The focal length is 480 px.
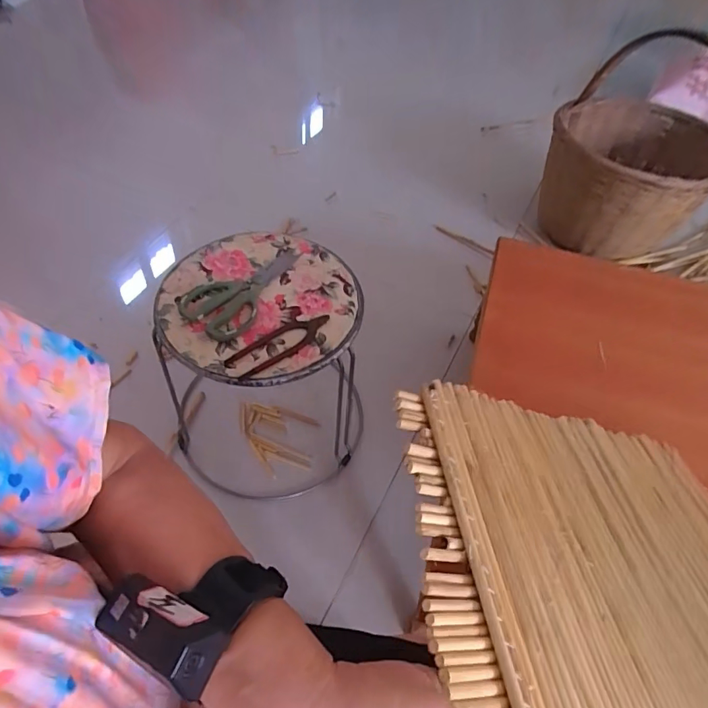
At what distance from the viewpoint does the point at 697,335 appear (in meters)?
0.79

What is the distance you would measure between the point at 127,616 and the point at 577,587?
311 millimetres

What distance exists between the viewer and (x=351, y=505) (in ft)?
2.59

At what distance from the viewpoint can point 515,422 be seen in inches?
17.90

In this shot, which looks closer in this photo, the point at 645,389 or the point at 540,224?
the point at 645,389

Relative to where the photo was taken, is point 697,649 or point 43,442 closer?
point 43,442

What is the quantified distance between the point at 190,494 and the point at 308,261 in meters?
0.50

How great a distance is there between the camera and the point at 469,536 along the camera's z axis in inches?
12.65

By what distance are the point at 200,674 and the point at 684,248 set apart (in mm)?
1510

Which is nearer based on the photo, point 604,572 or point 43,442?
point 43,442

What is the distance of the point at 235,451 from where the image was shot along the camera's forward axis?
3.300 feet

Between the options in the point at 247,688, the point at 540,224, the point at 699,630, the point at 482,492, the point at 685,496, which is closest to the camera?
the point at 247,688

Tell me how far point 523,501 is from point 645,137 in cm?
137.4

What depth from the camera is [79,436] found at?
26.8cm

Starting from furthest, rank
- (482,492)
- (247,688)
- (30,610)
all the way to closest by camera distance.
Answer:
(482,492) > (247,688) > (30,610)

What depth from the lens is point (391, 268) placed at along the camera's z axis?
53.03 inches

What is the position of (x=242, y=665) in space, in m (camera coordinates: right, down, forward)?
(-0.058, 0.161, 0.225)

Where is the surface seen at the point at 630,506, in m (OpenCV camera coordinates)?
(0.272, 0.155, 0.474)

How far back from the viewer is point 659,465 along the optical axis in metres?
0.57

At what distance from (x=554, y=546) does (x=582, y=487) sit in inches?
3.97

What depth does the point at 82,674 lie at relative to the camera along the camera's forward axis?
205 mm

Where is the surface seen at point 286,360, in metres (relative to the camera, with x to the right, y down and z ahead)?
(-0.089, 0.013, 0.606)

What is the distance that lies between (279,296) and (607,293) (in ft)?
1.78
